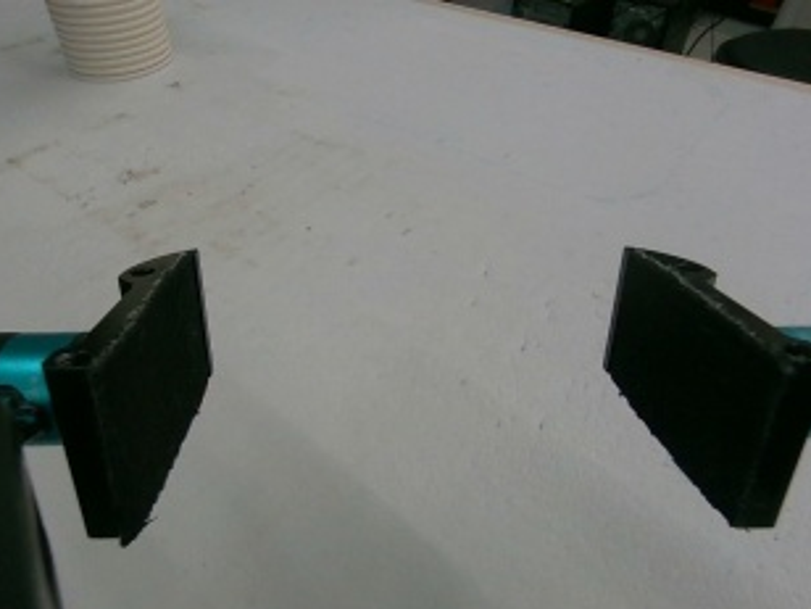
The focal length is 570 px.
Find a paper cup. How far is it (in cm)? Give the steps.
Position in the image: (114, 32)
Opposite edges: (61, 40), (169, 40)
Size in the image = 169 - 61 = 108 px
Real size ≈ 6.9 cm
Distance from the camera = focal length · real size / size in the image = 570 · 6.9 / 108 = 36.4 cm
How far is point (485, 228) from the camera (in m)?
0.257
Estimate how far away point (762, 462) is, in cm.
7.5
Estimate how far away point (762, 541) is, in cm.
15.4
